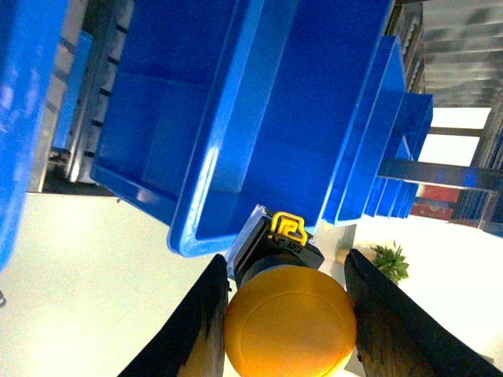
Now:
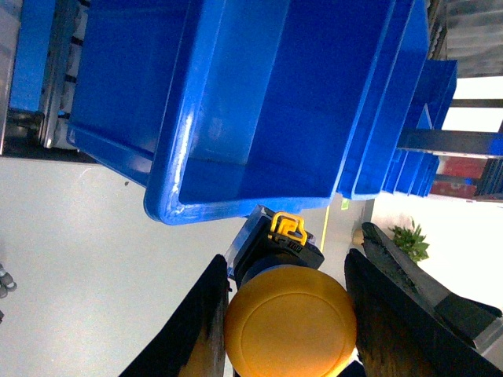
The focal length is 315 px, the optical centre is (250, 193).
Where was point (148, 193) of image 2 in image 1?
[173, 228]
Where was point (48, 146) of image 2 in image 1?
[73, 181]
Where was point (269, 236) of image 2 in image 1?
moved
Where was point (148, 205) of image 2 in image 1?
[172, 239]
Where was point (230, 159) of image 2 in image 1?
[227, 188]
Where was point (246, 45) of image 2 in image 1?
[244, 89]
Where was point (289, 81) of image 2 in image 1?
[281, 120]
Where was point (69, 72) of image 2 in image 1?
[96, 118]
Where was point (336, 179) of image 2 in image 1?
[322, 207]
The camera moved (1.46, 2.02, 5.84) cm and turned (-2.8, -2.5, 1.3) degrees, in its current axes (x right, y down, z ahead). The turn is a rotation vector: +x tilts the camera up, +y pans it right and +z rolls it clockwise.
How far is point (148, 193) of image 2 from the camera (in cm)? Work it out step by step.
In image 1: (173, 228)
Lens distortion: small
With the camera's turn undone = (173, 228) rotated by (2.8, 2.5, -1.3) degrees = (188, 214)
Disparity in x = 188 - 148 = 40 px
Pixels from centre = 188 - 250 = -62 px
Depth = (focal length × move right - pixels from centre × move ahead) / disparity = (315 × 1.46 - (-62) × 5.84) / 40 = (459.9 - (-362.08)) / 40 = 821.98 / 40 = 20.5 cm
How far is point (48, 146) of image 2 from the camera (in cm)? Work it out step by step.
In image 1: (73, 181)
Lens distortion: small
With the camera's turn undone = (73, 181) rotated by (2.8, 2.5, -1.3) degrees = (90, 170)
Disparity in x = 90 - 48 = 42 px
Pixels from centre = 90 - 250 = -160 px
Depth = (focal length × move right - pixels from centre × move ahead) / disparity = (315 × 1.46 - (-160) × 5.84) / 42 = (459.9 - (-934.4)) / 42 = 1394.3 / 42 = 33.2 cm
